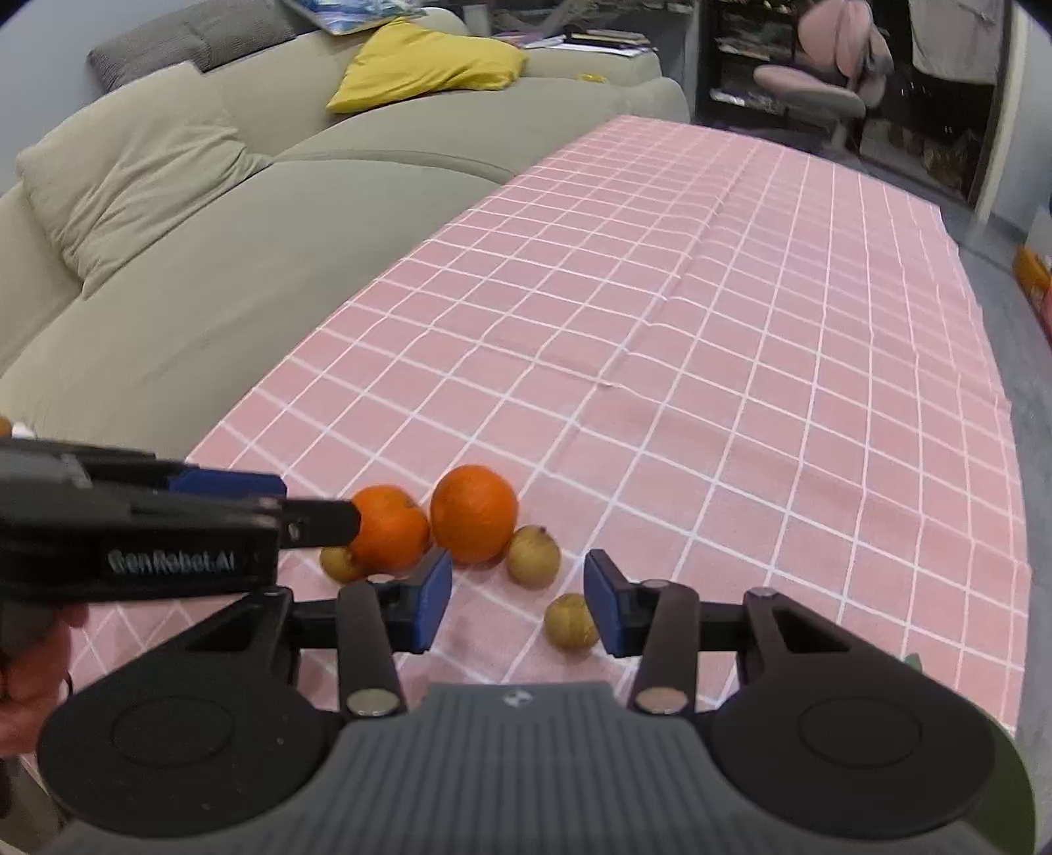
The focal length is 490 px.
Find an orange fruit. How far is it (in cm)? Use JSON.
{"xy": [473, 503], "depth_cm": 22.4}
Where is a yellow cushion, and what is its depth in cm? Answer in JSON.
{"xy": [407, 60], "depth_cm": 90.1}
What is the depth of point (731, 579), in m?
0.226
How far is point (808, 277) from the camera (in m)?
0.387
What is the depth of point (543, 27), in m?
1.278
